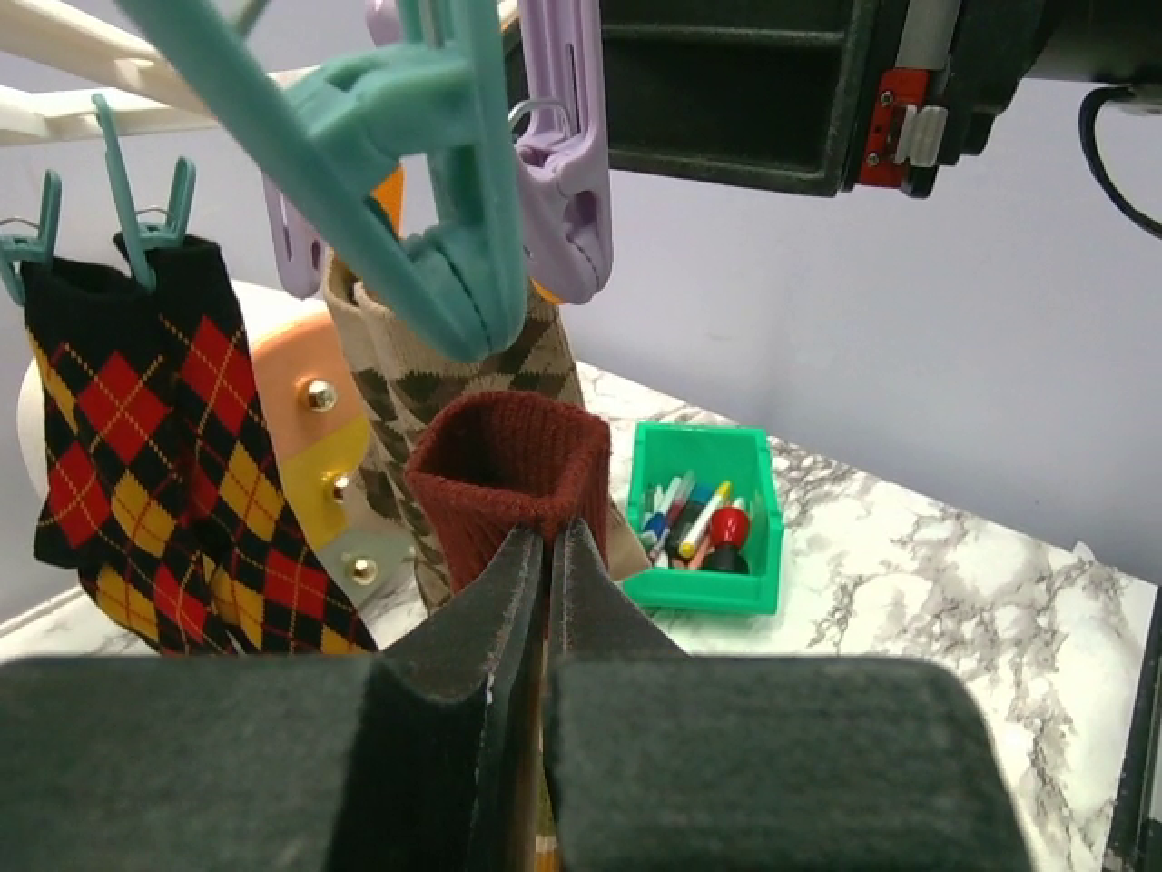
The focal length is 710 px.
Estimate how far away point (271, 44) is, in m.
0.596
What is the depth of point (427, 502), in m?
0.149
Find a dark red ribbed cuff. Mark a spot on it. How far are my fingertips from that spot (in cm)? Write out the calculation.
Where the fingertips would meet: at (554, 535), depth ~ 14.9 cm
Dark red ribbed cuff: at (505, 458), depth ~ 17.8 cm
Ahead = object depth - fingertip depth = 17.8 - 14.9 = 2.9 cm
Right of the fingertips ~ -1.4 cm
Down from the fingertips ~ -1.5 cm
Straight-line distance = sqrt(ahead**2 + right**2 + down**2) = sqrt(2.9**2 + (-1.4)**2 + (-1.5)**2) = 3.6 cm
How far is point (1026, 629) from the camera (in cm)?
57.0
